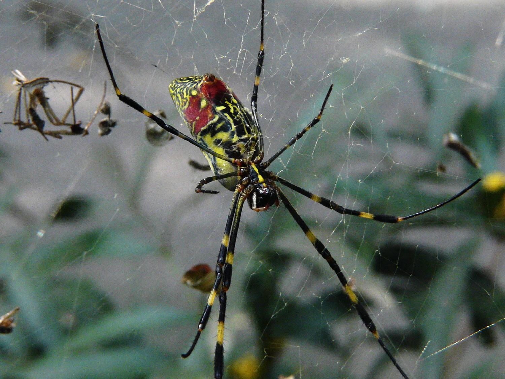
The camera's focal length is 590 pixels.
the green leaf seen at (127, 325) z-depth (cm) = 18
